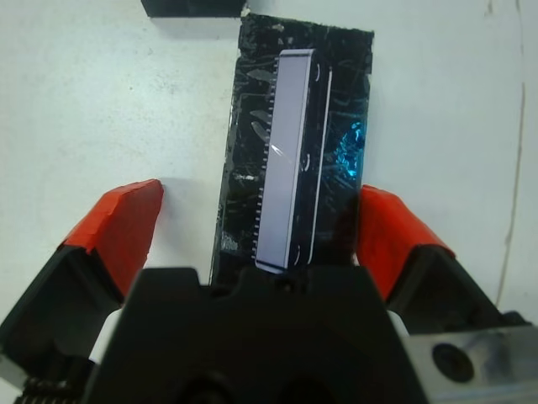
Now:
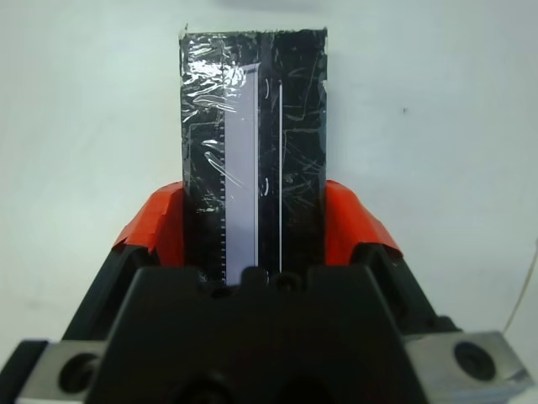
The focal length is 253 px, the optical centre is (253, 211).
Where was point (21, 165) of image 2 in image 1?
out of view
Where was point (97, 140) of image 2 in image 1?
[45, 173]
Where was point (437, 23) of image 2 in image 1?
hidden
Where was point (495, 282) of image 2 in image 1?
hidden
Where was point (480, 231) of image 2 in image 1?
hidden
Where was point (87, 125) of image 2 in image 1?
[35, 158]
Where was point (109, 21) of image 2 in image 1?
[59, 60]
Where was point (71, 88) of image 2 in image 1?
[21, 124]
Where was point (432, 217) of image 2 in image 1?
hidden
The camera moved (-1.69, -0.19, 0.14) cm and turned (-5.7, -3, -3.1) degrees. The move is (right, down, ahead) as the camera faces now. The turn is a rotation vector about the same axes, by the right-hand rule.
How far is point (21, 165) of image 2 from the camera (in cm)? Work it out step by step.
Match in image 1: out of view, so can't triangulate
Depth by eye ≈ 12.5 cm
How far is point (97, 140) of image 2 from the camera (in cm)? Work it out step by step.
Match in image 1: (45, 173)
Lens distortion: small
Without the rotation = (45, 173) rotated by (5.7, 3, 3.1) degrees = (65, 138)
Shift in x = 65 - 97 = -32 px
Pixels from centre = 65 - 253 = -188 px
Depth = (focal length * move right - pixels from centre * move ahead) / shift = (253 * (-1.69) - (-188) * 0.14) / (-32) = (-427.57 - (-26.32)) / (-32) = -401.25 / (-32) = 12.5 cm
